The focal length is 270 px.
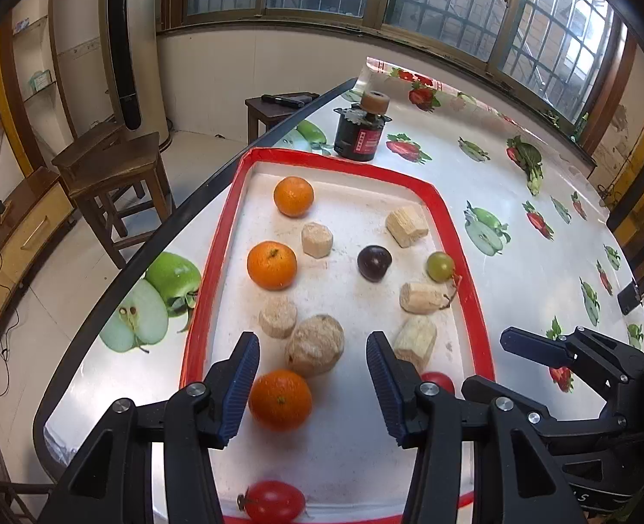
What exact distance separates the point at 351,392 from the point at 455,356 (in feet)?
0.312

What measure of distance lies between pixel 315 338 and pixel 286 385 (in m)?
0.033

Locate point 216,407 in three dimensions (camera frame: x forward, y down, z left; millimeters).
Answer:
(68, 44, 32)

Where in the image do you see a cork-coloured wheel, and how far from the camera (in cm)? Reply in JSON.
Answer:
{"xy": [375, 102], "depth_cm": 26.5}

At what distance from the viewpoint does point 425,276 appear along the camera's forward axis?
22.8cm

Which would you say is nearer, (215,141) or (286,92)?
(286,92)

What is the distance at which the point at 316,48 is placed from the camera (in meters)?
1.042

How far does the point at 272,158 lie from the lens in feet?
0.807

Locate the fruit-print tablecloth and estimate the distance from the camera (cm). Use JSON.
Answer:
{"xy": [518, 254], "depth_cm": 28.0}

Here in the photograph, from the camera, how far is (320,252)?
20.9 centimetres

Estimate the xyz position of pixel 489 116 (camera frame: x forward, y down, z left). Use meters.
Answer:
(0.457, -0.339, -0.392)

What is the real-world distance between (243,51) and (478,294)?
163.7 cm

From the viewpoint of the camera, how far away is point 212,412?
0.220 feet

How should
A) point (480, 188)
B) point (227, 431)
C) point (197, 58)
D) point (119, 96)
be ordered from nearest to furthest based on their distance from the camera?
1. point (227, 431)
2. point (480, 188)
3. point (119, 96)
4. point (197, 58)

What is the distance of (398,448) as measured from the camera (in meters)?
0.141

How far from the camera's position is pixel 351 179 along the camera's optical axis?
0.269 m

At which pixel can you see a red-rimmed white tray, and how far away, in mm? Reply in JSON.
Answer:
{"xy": [213, 254], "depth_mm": 167}

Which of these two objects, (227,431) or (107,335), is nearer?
(227,431)

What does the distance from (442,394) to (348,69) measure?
4.753 feet

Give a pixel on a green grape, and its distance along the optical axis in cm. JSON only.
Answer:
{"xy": [440, 266], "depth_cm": 21.5}

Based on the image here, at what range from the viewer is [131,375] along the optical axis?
0.132m

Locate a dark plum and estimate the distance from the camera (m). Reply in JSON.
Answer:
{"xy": [373, 263], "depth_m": 0.199}
